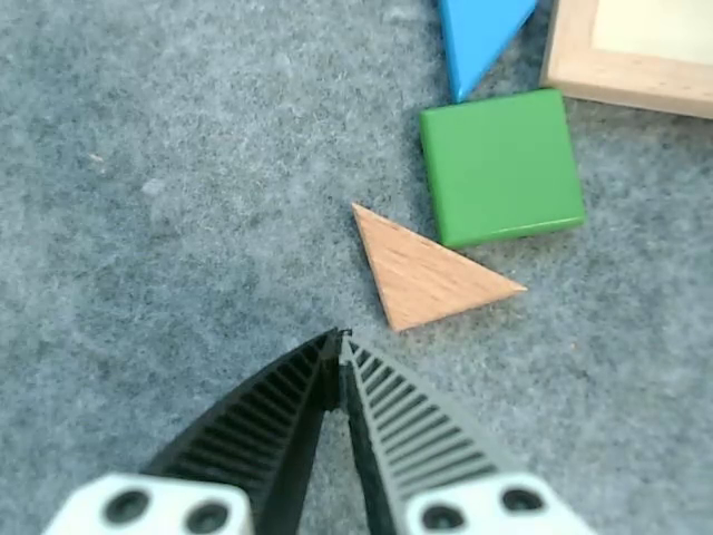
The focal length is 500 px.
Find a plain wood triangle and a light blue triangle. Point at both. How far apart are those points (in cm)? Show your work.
Plain wood triangle: at (423, 273), depth ≈ 12.6 cm
Light blue triangle: at (478, 33), depth ≈ 12.9 cm
Gap across the image ≈ 6.3 cm
Depth gap = 12.9 - 12.6 = 0.3 cm
Distance = √(gap across the image² + depth gap²) = √(6.3² + 0.3²) = 6.3 cm
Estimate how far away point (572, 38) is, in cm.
12.7
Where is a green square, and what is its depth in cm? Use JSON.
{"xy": [500, 166], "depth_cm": 12.6}
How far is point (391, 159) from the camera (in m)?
0.137
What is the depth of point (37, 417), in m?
0.138
